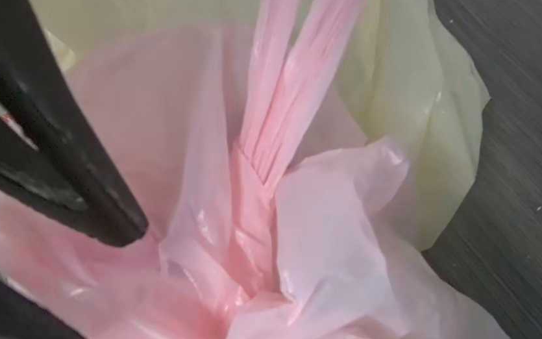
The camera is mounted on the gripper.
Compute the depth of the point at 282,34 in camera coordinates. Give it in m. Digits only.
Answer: 0.116
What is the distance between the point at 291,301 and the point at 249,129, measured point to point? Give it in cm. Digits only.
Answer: 4.2
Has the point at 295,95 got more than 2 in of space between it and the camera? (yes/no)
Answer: yes
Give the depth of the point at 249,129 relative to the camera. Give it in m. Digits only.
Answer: 0.114
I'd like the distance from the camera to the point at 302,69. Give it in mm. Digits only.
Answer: 116
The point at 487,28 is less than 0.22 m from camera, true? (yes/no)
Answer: no
